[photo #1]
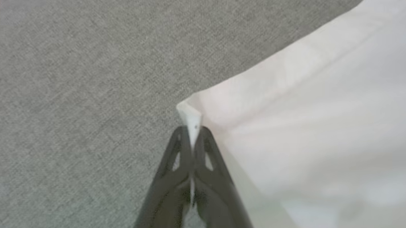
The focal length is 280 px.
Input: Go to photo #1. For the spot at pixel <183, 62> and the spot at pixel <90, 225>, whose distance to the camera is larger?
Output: spot at pixel <183, 62>
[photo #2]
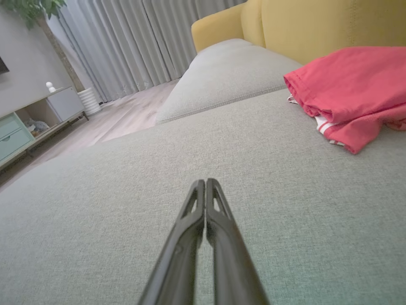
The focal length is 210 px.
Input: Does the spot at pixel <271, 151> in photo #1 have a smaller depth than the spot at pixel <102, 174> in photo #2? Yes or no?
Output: Yes.
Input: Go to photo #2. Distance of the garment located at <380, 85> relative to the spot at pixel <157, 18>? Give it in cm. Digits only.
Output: 373.7
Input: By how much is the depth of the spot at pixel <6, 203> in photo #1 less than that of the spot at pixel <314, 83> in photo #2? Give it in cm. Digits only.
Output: 17.9
